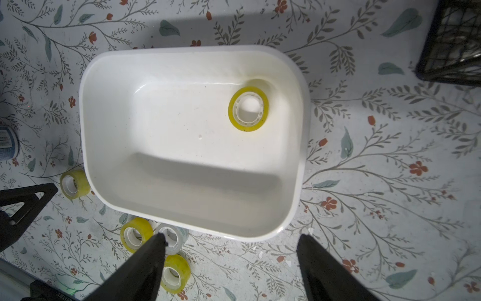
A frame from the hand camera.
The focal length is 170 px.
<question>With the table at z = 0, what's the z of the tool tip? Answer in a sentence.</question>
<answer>The tips are 12.7 centimetres up.</answer>
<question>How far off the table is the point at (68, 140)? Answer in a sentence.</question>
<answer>Its height is 0.0 centimetres.</answer>
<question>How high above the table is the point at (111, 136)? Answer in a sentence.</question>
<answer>It's 3.7 centimetres up.</answer>
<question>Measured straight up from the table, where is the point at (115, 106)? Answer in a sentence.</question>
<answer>It's 3.2 centimetres up.</answer>
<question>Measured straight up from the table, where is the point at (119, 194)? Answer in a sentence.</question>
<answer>It's 6.0 centimetres up.</answer>
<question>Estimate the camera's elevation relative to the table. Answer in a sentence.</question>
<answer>It's 21.1 centimetres up.</answer>
